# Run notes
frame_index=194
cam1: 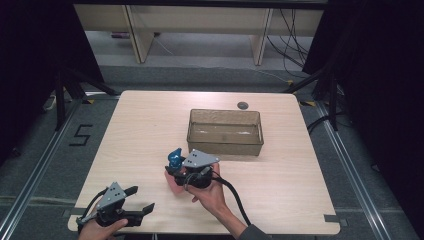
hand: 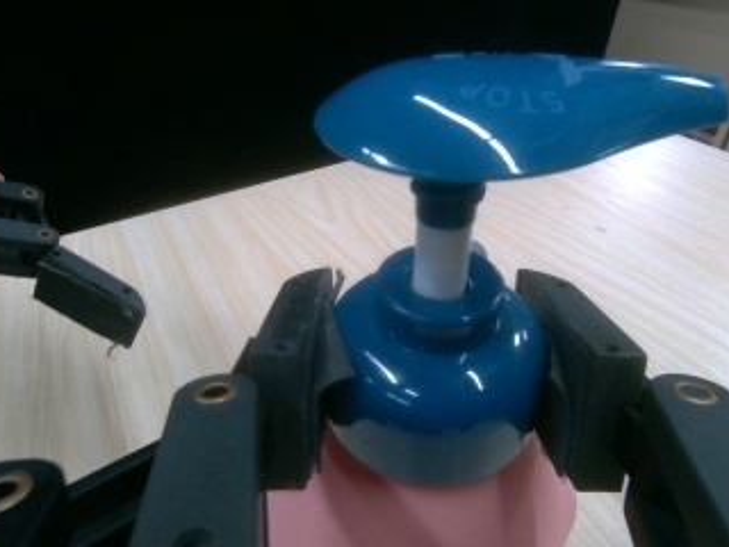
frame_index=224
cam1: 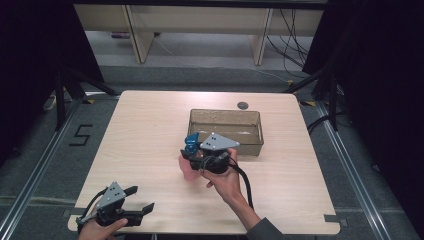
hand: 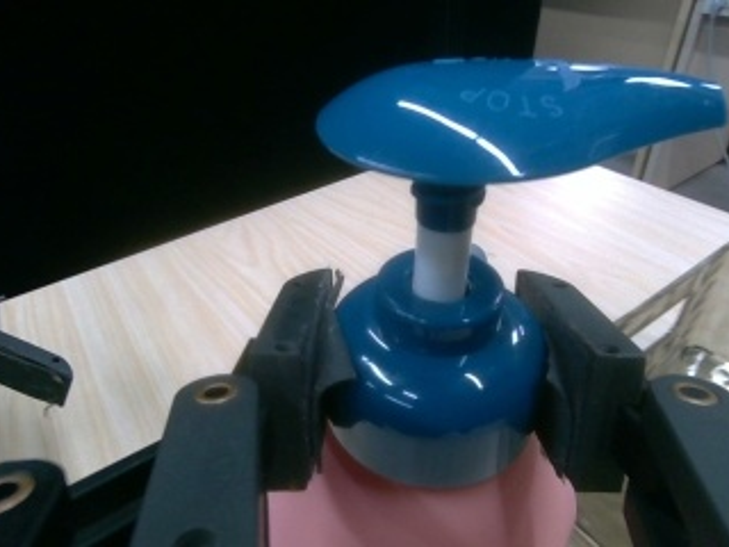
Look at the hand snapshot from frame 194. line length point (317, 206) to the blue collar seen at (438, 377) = 32.1 centimeters
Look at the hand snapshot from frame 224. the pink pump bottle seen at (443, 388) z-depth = 6.3 centimeters
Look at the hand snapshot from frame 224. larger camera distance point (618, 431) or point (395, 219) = point (395, 219)
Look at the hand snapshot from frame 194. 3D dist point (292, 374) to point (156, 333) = 22.8 centimeters
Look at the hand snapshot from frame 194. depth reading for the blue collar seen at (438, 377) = 6.1 centimeters
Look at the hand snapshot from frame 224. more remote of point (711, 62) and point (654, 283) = point (711, 62)
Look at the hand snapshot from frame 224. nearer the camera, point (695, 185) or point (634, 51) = point (634, 51)
